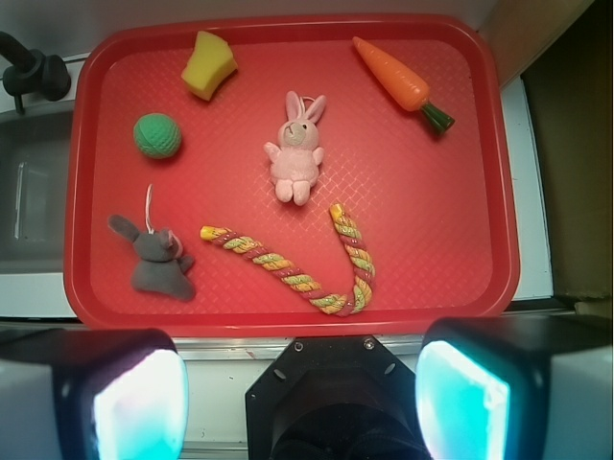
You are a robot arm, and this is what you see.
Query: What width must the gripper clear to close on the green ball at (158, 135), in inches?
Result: 1.6 in
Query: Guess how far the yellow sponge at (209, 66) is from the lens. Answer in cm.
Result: 29.3 cm
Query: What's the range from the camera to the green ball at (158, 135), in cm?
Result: 27.9 cm
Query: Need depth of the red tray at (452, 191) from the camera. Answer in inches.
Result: 11.6 in
